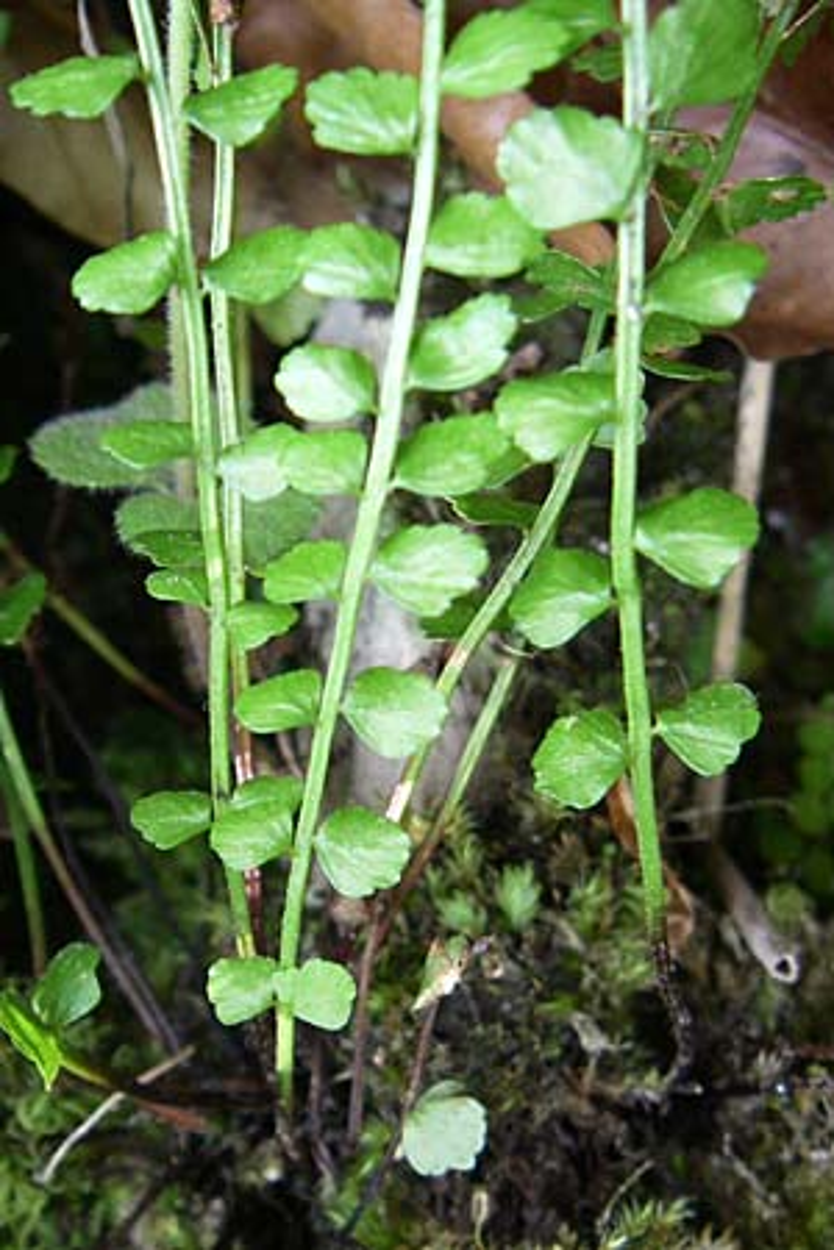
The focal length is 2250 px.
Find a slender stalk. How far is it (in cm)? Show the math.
Position in the image: (226, 440)
Edges: (218, 31), (259, 948)
Size in the image = √((259 − 218)² + (948 − 31)²) = 918 px
True size ≈ 7.0 cm
Distance = focal length × true size / size in the image = 2250 × 7.0 / 918 = 17.2 cm
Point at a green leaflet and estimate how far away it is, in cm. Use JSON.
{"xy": [568, 168], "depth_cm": 14.4}
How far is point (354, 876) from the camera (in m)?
0.174
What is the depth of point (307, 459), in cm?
15.9
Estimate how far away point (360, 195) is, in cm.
24.6
